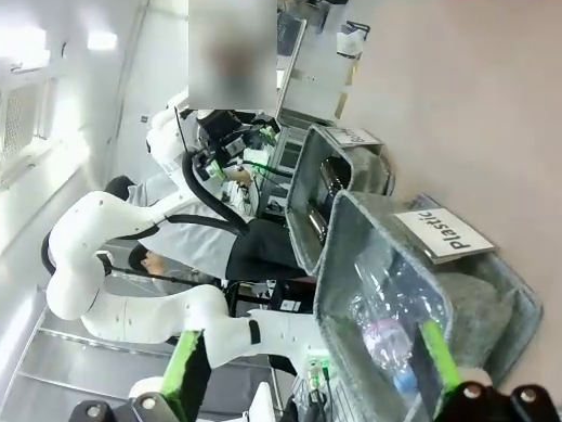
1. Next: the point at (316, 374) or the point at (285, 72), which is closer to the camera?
the point at (316, 374)
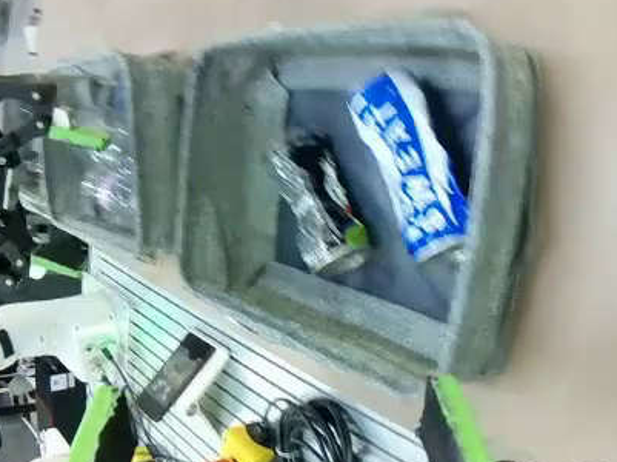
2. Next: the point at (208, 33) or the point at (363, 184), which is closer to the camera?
the point at (363, 184)
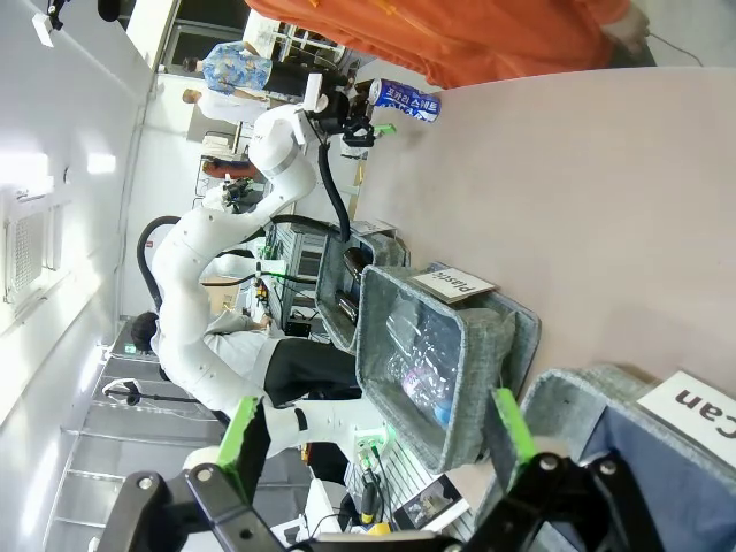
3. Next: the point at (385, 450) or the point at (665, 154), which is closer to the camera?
the point at (665, 154)
